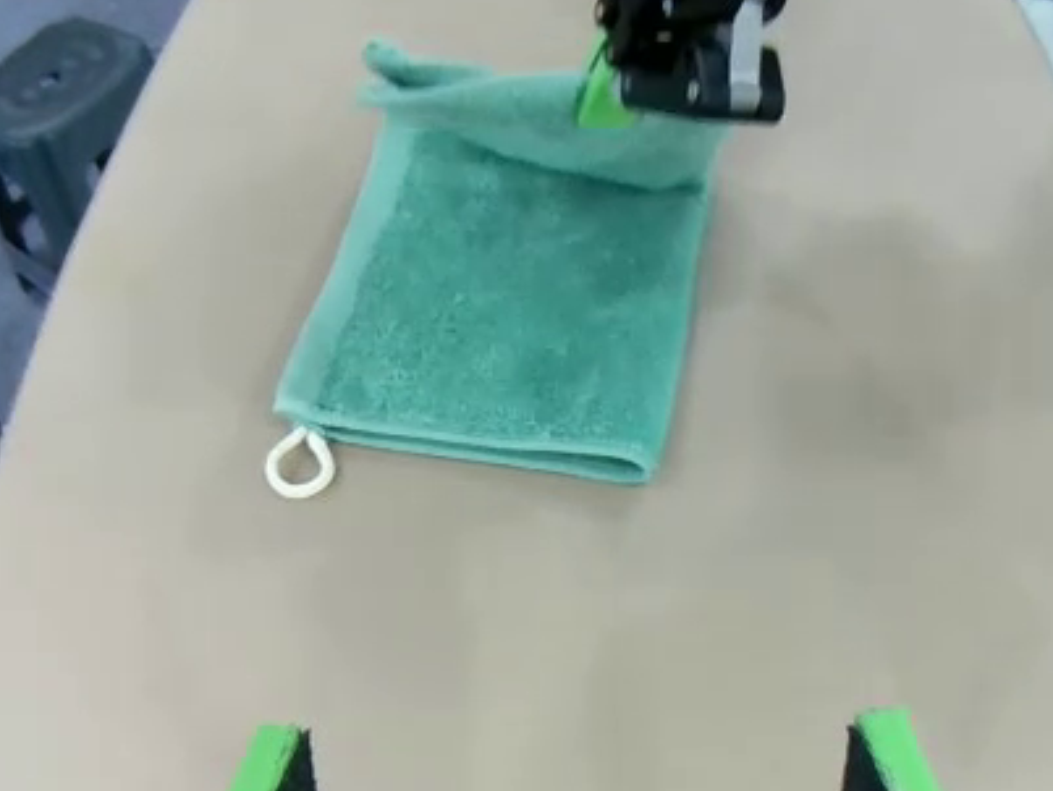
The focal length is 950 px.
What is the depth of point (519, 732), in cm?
35.3
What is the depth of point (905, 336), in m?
0.45
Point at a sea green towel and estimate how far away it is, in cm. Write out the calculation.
Location: (504, 307)
Opposite edges: (343, 237), (692, 298)
Apparent size = sqrt((692 - 343)^2 + (298 - 237)^2) = 354 px
Real size ≈ 17.5 cm
Distance = focal length * real size / apparent size = 950 * 17.5 / 354 = 47.0 cm
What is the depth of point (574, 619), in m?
0.38
